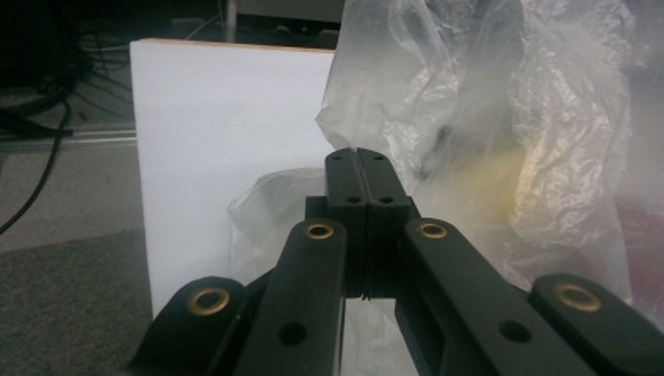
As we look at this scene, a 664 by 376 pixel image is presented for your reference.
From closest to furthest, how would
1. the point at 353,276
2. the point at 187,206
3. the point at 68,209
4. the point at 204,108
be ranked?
the point at 353,276, the point at 187,206, the point at 204,108, the point at 68,209

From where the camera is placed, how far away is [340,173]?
0.10 m

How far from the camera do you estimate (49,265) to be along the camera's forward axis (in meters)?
0.88

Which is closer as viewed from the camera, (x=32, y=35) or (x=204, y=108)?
(x=204, y=108)

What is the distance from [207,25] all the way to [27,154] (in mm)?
1077

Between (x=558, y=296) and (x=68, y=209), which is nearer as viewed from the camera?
(x=558, y=296)

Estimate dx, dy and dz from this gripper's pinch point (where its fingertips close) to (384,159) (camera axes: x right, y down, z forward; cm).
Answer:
(0.8, -1.2, 0.2)

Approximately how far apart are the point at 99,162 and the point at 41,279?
1.466 feet

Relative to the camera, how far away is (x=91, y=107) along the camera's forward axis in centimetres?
126.3

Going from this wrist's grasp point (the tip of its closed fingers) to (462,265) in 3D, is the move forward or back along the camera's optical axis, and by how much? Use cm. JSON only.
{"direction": "back", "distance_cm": 4.7}

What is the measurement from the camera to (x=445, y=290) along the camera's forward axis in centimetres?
5.8

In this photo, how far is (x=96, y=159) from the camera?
115.6 centimetres

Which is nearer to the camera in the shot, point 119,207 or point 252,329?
point 252,329

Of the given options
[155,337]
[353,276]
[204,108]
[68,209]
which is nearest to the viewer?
[155,337]

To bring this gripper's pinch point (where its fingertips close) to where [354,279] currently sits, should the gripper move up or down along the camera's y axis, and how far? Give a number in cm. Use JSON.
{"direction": "down", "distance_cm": 2.2}

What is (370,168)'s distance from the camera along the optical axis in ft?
0.34

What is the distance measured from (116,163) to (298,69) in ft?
3.51

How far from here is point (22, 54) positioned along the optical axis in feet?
3.57

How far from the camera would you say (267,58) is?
36.3 centimetres

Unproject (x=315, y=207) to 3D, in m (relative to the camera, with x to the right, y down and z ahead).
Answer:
(-0.005, 0.005, 0.095)

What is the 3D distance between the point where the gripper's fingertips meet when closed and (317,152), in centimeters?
15.8

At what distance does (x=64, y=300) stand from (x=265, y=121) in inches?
34.66

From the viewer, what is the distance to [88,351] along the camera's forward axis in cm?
76.8

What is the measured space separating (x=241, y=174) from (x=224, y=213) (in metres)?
0.04

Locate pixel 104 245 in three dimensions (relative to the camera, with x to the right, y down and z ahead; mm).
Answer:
(-642, 160, 949)

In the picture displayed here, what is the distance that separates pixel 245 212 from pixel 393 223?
0.432 ft

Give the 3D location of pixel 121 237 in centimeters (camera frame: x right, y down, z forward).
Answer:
(-61.2, 14.2, 98.0)
